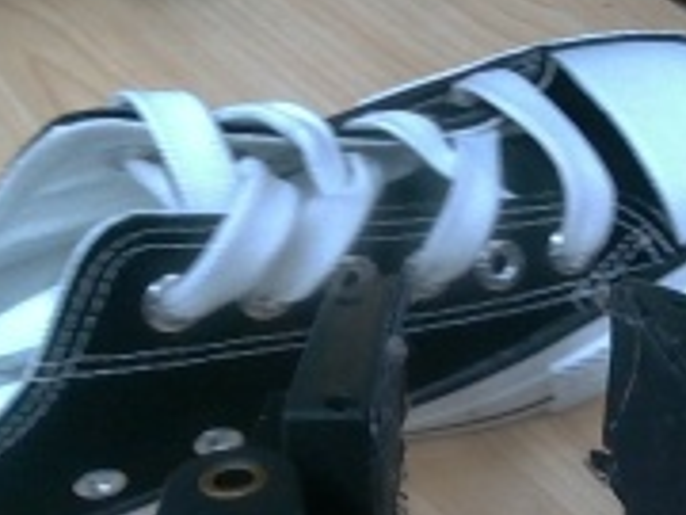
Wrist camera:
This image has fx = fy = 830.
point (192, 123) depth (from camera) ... 0.144 m
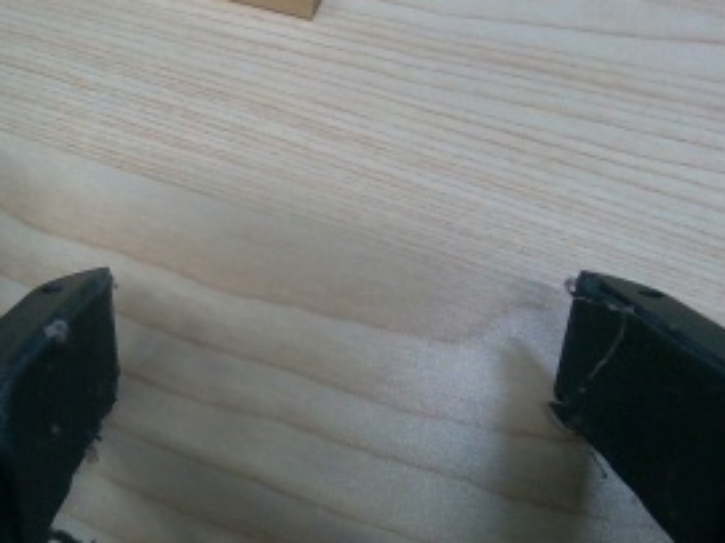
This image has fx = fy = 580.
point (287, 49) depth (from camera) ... 0.142 m
